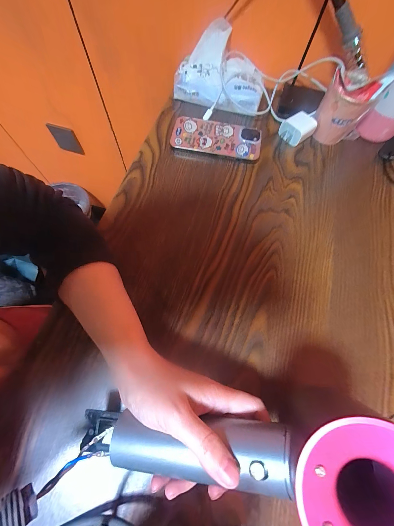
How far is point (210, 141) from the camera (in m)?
0.34
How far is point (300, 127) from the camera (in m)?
0.34
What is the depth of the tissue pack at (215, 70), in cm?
36.5
